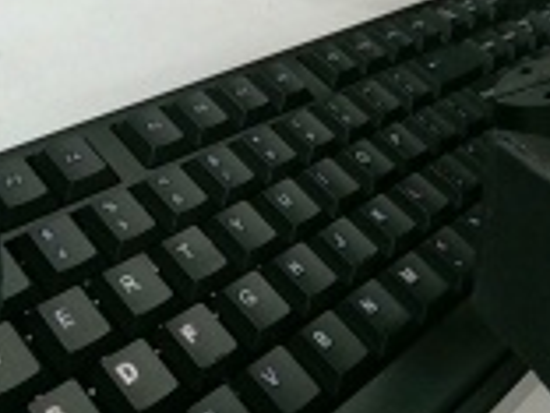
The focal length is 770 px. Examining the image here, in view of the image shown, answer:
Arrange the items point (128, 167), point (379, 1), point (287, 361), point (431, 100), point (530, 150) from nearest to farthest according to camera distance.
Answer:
point (530, 150)
point (287, 361)
point (128, 167)
point (431, 100)
point (379, 1)

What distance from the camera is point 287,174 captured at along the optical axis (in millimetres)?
233

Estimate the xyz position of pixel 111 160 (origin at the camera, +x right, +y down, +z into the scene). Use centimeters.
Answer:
(-4.6, -1.3, 21.1)

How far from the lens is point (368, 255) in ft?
0.72

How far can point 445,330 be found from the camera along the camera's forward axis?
0.697 feet

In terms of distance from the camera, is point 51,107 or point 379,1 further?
point 379,1

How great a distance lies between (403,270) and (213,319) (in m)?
0.06

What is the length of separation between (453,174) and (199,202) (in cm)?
9.1

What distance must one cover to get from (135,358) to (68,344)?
15 mm

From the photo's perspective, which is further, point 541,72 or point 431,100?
point 431,100

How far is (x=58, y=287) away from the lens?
179 mm

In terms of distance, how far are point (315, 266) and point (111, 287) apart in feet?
0.18

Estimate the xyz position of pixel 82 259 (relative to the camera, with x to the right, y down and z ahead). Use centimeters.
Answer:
(-4.6, 1.3, 18.2)

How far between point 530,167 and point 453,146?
18.6 cm

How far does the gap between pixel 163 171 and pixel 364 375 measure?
7.4cm

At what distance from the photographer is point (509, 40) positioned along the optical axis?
1.096 feet

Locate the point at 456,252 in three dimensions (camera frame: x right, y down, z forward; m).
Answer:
(0.052, 0.013, 0.232)

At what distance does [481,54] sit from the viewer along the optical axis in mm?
317

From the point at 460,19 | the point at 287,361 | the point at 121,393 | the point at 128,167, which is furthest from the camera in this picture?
the point at 460,19

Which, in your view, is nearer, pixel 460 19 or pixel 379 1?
pixel 460 19

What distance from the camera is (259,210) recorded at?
21.9 cm

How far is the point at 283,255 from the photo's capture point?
0.678ft

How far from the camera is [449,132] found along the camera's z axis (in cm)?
27.0
